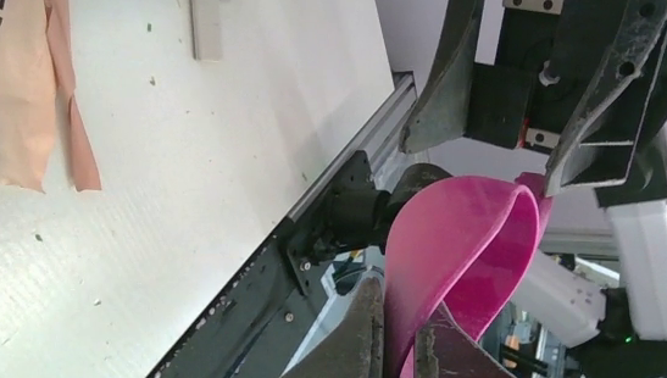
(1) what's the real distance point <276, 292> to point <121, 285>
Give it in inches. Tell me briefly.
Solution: Measured in 3D, the distance from point <276, 292> to point <121, 285> is 6.7 inches.
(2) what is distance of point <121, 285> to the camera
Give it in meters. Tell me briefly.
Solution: Point <121, 285> sits 0.371 meters from the camera.
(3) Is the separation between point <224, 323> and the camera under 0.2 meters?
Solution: Nope.
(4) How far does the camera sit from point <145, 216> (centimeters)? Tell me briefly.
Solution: The distance between the lens and point <145, 216> is 39.0 centimeters.
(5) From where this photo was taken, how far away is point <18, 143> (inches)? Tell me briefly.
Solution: Point <18, 143> lies at roughly 12.1 inches from the camera.
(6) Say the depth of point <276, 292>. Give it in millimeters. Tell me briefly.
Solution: Point <276, 292> has a depth from the camera of 512 millimeters.
